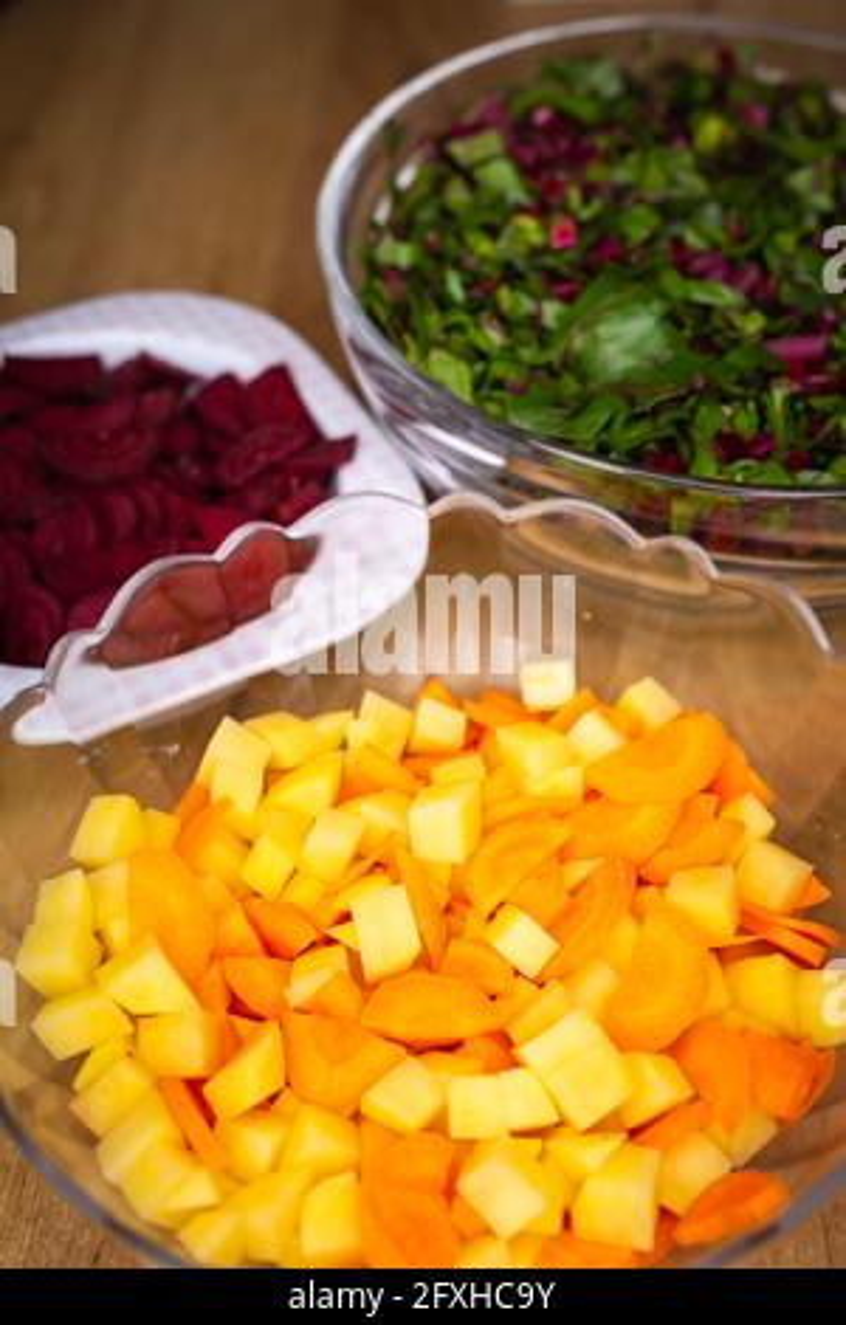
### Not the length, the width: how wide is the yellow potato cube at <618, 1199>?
1.5cm

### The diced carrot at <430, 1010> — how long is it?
2.6cm

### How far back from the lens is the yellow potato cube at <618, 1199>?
46.7cm

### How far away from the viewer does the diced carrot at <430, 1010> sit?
49.6cm

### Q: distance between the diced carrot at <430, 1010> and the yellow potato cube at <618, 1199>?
5.5cm

